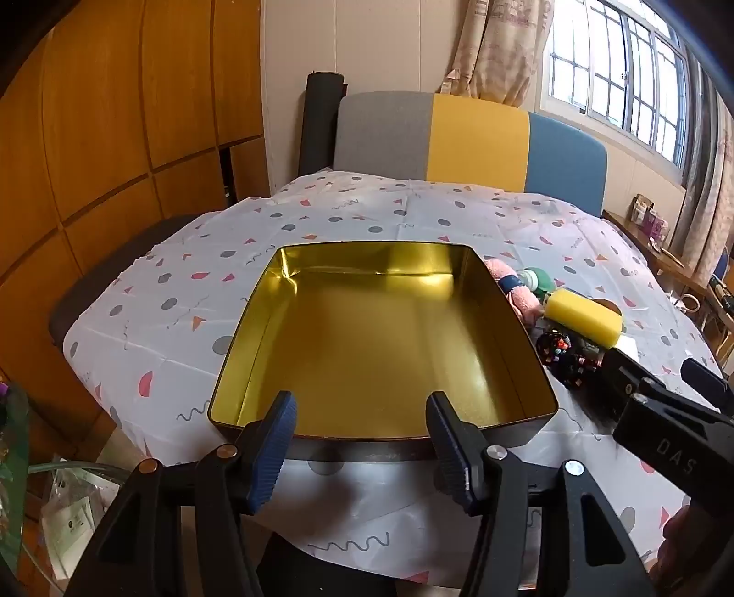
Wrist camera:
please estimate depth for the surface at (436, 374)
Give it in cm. 27.4 cm
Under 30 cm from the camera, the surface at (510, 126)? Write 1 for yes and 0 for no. 0
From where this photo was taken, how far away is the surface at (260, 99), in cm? 108.5 cm
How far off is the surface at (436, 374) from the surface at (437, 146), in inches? 37.3 in
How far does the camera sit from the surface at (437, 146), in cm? 87.7 cm
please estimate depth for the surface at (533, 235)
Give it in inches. 22.7 in
